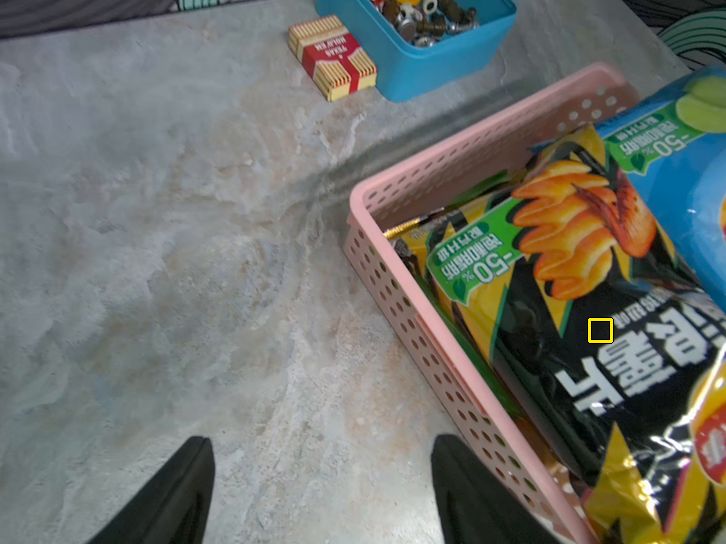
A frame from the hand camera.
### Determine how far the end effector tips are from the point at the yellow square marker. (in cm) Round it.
About 17 centimeters

